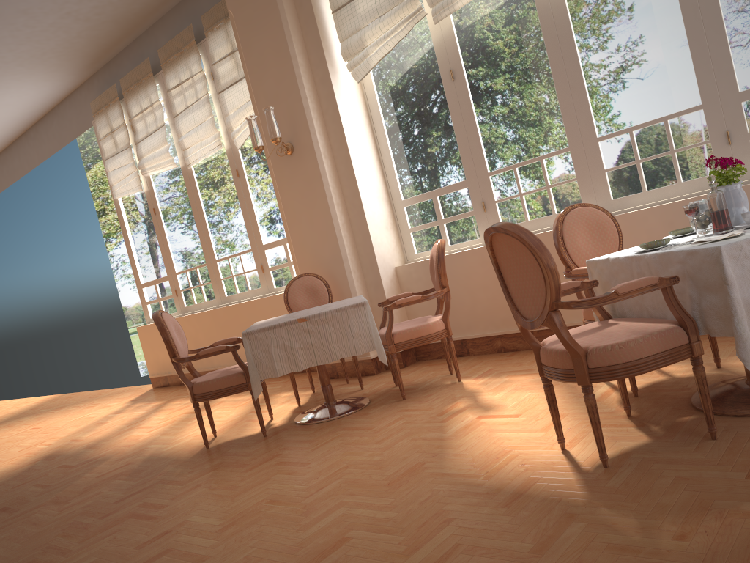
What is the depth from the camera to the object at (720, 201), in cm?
248.6
